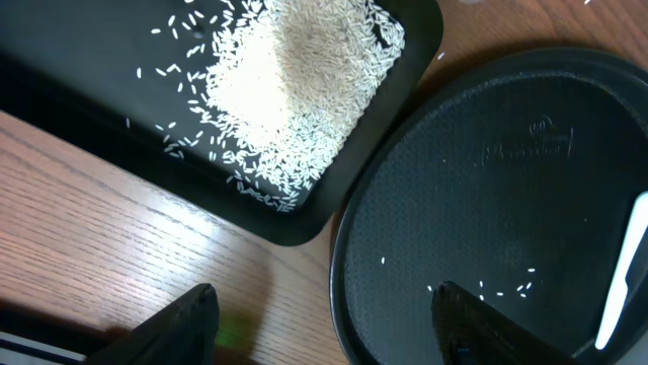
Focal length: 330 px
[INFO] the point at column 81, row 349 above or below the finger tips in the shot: below
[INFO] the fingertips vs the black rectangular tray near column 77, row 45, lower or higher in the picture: lower
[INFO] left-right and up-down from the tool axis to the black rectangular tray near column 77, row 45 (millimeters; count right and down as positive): (-158, -60)
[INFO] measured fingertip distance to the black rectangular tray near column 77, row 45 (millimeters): 228
